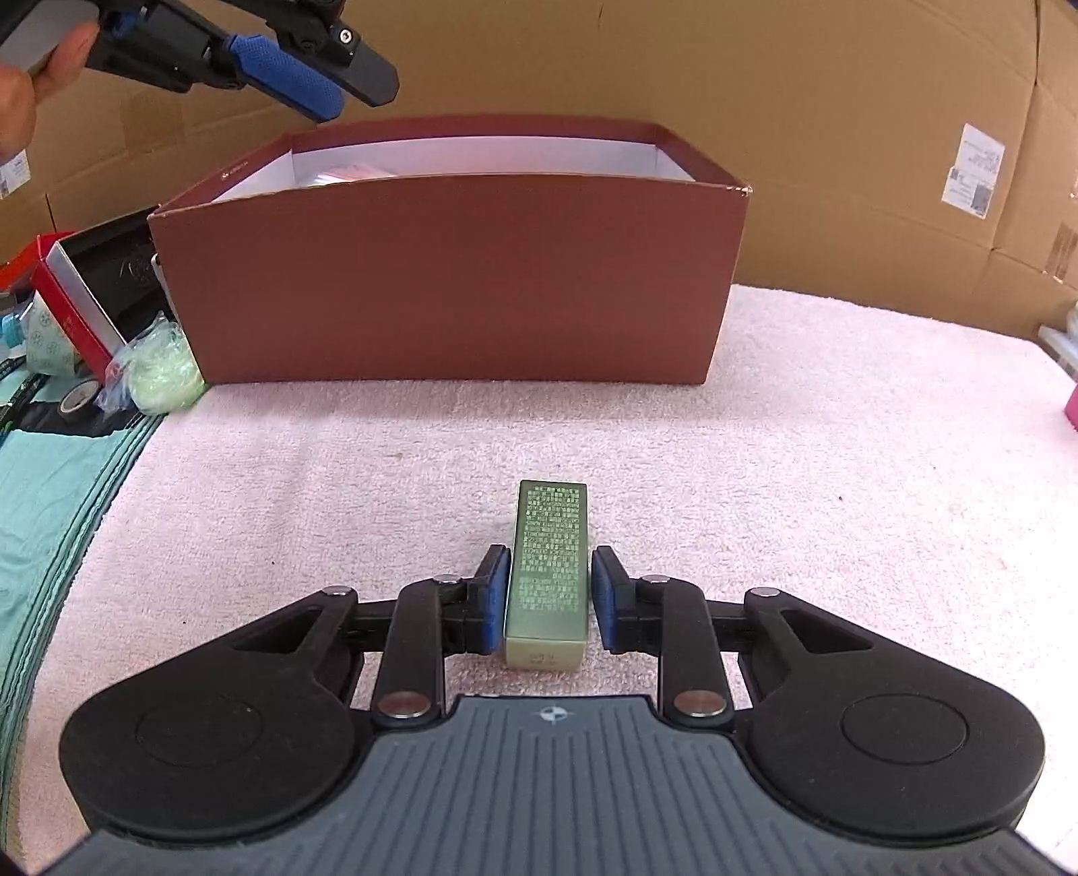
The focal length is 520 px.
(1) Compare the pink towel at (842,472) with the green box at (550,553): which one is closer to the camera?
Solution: The green box.
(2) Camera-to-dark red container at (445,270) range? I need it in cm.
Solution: 19.7 cm.
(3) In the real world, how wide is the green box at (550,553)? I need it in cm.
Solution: 1.9 cm.
